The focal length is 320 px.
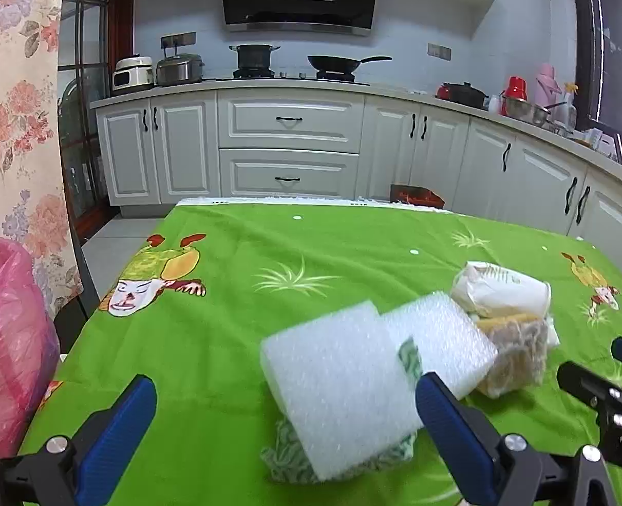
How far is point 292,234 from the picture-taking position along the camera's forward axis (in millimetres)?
358

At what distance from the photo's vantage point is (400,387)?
120mm

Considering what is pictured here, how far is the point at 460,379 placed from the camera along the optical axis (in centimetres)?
14.3

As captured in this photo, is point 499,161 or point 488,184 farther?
point 488,184

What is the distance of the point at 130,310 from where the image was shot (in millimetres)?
234

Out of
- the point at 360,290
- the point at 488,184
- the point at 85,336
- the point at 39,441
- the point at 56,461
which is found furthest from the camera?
the point at 488,184

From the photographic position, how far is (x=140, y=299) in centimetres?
24.9

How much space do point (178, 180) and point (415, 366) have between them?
1769mm

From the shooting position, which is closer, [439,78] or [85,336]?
[85,336]

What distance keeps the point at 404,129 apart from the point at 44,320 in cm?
165.6

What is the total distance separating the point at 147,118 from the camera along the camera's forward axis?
1.450m

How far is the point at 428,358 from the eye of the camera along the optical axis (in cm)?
14.9

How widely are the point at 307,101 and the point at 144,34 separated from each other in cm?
140.0

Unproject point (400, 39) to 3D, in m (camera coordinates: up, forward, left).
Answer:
(1.432, 1.701, -0.614)

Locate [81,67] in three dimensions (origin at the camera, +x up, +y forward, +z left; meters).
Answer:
(1.240, 1.351, 1.391)

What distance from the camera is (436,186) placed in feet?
5.441

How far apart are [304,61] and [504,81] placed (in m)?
1.235

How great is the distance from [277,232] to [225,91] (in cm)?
137.8

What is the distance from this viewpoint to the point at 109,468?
59 mm

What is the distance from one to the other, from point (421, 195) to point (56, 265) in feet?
5.160

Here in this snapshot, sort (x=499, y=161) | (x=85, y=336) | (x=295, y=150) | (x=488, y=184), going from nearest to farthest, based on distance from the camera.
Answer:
(x=85, y=336)
(x=499, y=161)
(x=488, y=184)
(x=295, y=150)

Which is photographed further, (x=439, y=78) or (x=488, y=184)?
(x=439, y=78)

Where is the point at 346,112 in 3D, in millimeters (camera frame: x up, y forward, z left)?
(708, 1480, -186)
